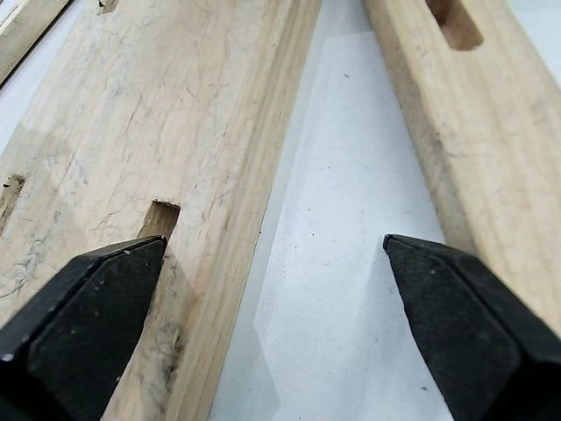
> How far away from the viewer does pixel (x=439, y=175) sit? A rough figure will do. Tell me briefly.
In camera coordinates, pixel (x=439, y=175) has a depth of 9 centimetres.
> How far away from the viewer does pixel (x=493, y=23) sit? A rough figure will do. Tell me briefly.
In camera coordinates, pixel (x=493, y=23) has a depth of 10 centimetres.
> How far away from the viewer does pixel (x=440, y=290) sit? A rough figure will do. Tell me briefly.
In camera coordinates, pixel (x=440, y=290) has a depth of 7 centimetres.
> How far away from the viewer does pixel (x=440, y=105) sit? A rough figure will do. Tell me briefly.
In camera coordinates, pixel (x=440, y=105) has a depth of 9 centimetres.
